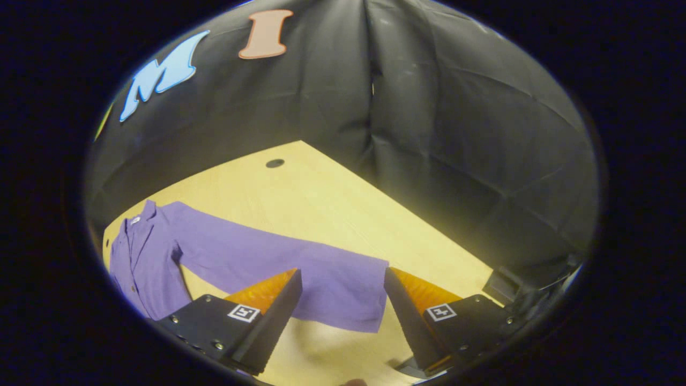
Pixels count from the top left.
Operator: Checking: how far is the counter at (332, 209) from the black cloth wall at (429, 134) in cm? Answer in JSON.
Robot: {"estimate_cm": 40.5}
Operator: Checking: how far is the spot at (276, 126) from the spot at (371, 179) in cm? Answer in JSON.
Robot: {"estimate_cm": 42.7}
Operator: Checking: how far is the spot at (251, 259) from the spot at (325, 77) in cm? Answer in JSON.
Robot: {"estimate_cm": 59.5}
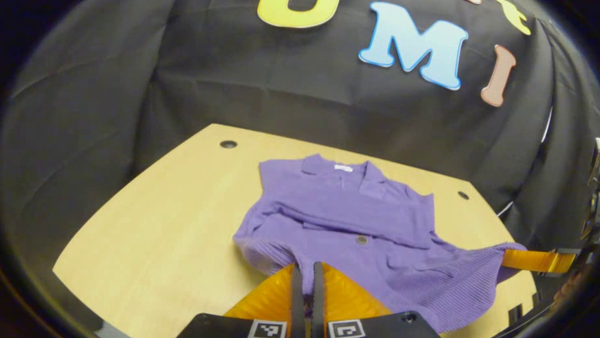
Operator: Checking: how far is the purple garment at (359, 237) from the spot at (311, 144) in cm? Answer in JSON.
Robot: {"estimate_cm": 48.6}
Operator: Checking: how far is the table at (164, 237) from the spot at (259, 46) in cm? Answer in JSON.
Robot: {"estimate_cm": 75.0}
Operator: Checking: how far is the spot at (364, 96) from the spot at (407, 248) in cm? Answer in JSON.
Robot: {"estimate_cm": 56.8}
